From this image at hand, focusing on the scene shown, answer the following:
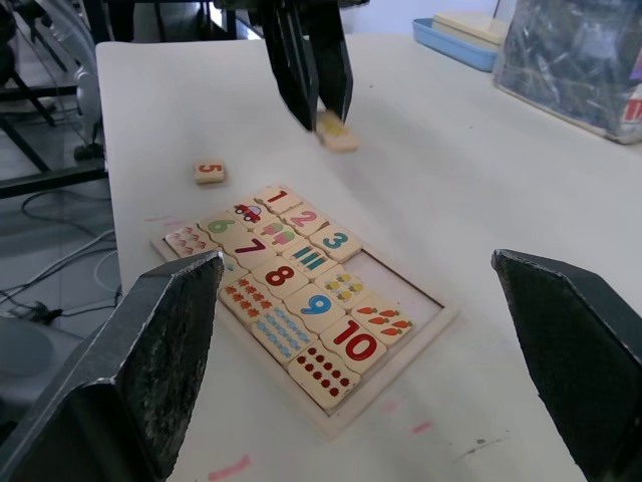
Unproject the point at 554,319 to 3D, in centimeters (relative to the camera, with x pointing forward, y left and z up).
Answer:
(7.7, -4.7, -1.6)

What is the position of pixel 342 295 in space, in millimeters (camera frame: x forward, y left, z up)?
(267, -15, -38)

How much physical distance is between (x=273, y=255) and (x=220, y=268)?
0.192 metres

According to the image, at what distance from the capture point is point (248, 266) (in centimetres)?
28.2

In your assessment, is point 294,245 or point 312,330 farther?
point 294,245

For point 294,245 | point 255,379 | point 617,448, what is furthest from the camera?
point 294,245

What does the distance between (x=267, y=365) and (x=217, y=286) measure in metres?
0.143

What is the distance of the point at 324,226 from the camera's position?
12.59 inches

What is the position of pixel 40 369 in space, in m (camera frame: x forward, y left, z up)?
(0.357, 0.259, -0.120)

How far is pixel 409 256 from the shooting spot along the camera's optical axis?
30.7 cm

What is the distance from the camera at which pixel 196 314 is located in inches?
3.28

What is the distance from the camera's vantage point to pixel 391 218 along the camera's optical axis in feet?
1.124

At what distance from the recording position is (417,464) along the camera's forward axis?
19.3 centimetres

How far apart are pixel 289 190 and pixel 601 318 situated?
1.000ft

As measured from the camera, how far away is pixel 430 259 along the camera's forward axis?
1.003ft

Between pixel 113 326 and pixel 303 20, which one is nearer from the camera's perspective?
pixel 113 326

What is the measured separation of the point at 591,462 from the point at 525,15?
63.6 cm

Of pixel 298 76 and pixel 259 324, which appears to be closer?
pixel 298 76

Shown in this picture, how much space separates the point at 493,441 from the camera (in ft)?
0.666

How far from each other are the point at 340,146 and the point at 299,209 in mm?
109

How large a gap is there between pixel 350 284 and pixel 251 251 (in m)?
0.079

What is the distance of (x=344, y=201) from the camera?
35.7cm

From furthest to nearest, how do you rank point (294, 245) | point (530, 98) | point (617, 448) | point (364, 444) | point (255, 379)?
point (530, 98) → point (294, 245) → point (255, 379) → point (364, 444) → point (617, 448)
